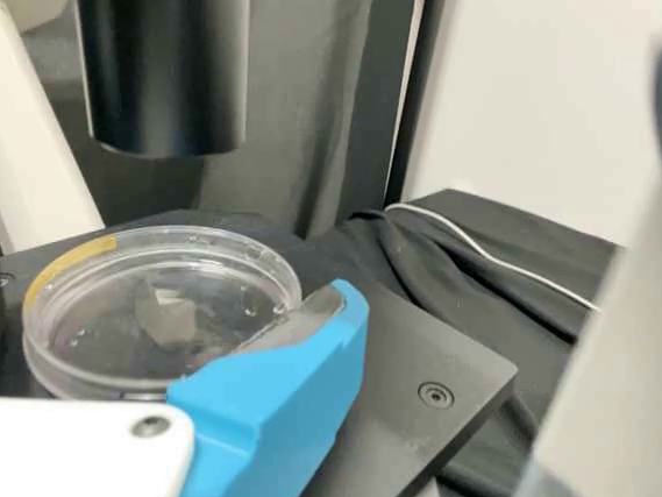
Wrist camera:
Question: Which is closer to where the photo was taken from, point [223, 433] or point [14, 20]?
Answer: point [223, 433]

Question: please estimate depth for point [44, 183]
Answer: approximately 23.1 cm

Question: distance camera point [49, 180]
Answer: approximately 23.2 cm

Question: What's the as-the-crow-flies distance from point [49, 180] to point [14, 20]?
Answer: approximately 9.8 cm

